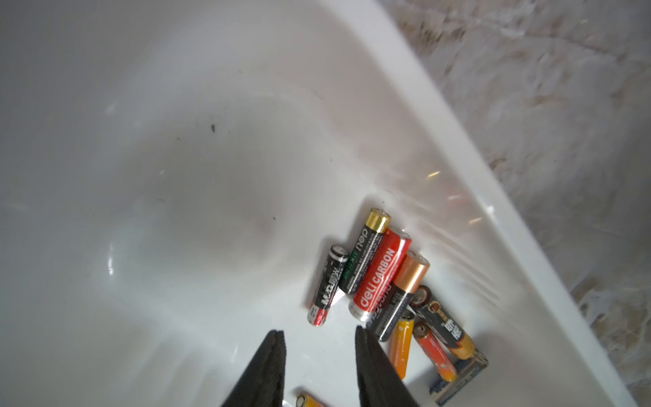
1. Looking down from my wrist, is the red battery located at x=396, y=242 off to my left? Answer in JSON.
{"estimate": false}
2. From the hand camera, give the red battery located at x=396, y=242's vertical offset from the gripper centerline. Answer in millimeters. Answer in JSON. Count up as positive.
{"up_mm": 25}
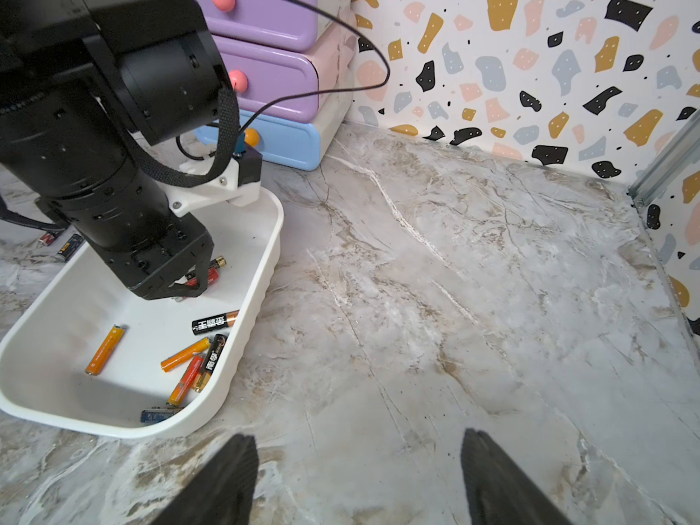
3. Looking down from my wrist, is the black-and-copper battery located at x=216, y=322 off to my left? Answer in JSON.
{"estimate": true}
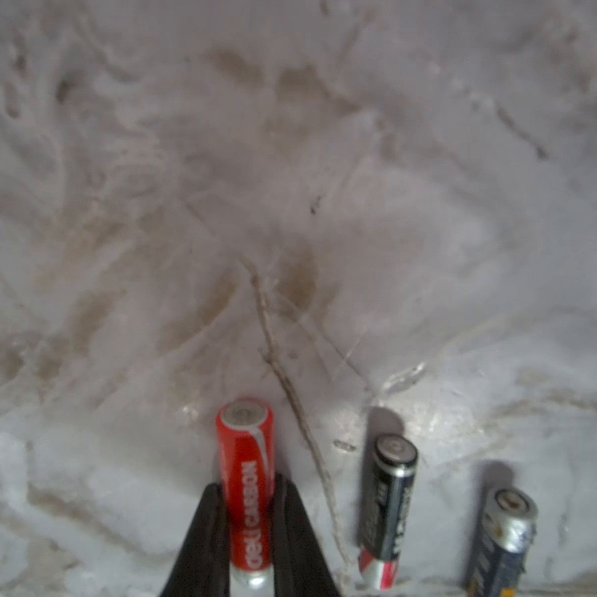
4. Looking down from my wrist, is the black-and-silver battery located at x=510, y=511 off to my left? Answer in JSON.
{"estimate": false}
